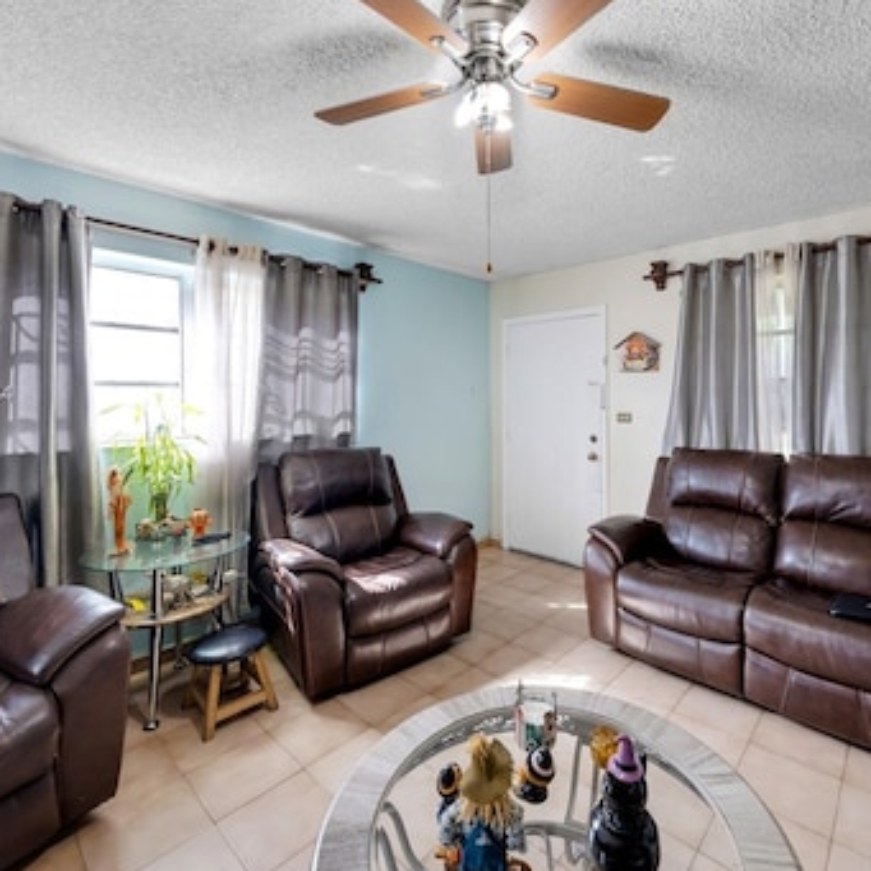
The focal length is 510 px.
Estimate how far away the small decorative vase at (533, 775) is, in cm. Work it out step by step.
Edge pixels: (545, 746), (527, 803)
True size ≈ 14.8 cm
Apparent size = √((545 - 527)² + (803 - 746)²) = 60 px
Depth = focal length × true size / apparent size = 510 × 14.8 / 60 = 125.8 cm
